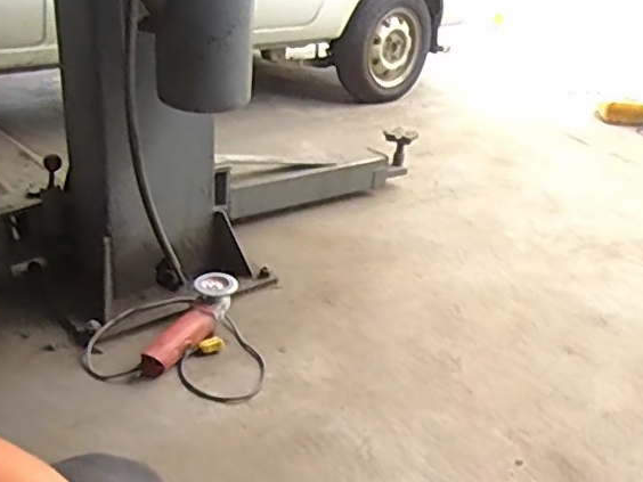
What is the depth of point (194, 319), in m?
1.30
